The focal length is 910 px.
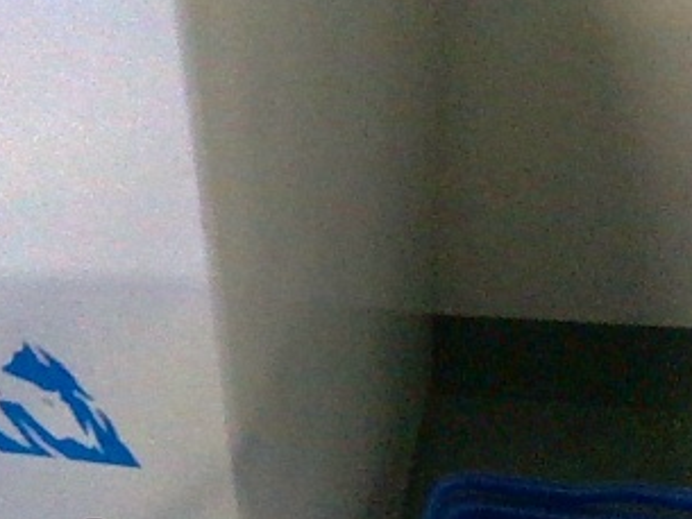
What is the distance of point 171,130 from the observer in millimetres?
244

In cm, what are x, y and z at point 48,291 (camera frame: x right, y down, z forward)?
(-8.7, 1.0, 27.1)

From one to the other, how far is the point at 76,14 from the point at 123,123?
0.093 ft

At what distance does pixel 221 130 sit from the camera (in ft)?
0.852

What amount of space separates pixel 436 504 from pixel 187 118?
343 millimetres

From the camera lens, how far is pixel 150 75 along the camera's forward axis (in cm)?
23.8

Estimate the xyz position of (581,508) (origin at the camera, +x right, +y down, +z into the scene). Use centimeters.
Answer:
(14.1, 14.9, 52.0)

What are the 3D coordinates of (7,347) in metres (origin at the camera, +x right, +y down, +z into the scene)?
(-0.104, 0.028, 0.283)

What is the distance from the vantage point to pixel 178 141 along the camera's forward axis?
9.63 inches

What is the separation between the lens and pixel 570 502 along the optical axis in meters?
0.520

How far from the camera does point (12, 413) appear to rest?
0.295 meters

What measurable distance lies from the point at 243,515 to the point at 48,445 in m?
0.069

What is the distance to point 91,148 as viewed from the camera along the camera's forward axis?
0.249m

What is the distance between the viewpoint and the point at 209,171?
0.253 m

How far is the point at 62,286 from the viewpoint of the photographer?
270 mm
